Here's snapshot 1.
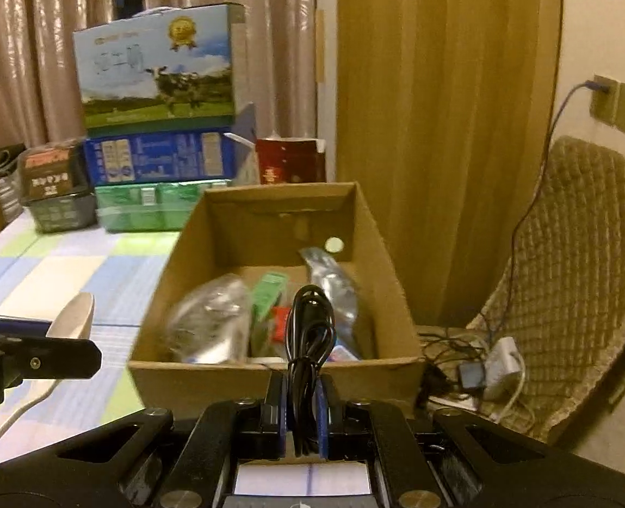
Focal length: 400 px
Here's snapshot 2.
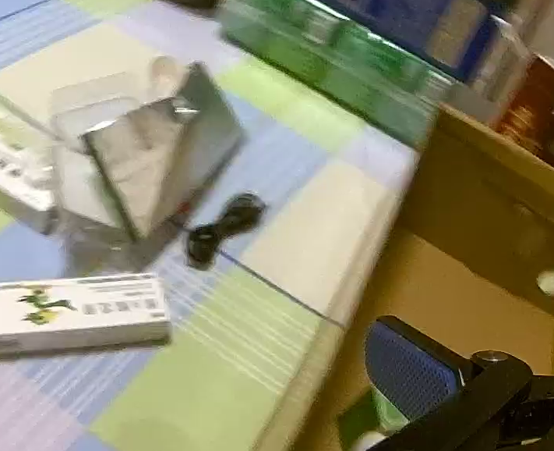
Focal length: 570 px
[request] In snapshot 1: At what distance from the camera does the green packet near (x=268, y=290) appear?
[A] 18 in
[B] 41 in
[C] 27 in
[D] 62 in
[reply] A
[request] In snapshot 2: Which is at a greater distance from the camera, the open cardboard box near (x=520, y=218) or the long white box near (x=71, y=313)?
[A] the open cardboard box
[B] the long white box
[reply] A
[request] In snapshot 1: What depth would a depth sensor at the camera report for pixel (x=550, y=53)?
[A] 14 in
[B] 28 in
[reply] B
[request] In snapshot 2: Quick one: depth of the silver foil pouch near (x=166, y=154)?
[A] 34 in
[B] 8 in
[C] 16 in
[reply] C
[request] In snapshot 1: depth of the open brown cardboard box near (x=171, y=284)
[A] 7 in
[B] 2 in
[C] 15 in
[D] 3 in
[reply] C
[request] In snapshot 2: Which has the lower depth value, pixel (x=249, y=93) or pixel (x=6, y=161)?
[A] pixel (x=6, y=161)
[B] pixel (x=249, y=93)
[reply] A
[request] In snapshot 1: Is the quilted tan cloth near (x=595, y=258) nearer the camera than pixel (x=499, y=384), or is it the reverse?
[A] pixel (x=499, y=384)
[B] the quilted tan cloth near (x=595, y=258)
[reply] B
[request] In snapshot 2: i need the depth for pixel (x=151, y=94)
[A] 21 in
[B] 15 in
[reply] A
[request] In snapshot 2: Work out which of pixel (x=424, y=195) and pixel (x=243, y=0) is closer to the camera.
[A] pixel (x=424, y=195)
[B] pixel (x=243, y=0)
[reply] A
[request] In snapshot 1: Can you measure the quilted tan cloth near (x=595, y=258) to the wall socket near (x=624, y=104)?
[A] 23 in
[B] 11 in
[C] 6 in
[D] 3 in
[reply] B
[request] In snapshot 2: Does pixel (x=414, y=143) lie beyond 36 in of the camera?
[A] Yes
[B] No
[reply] B
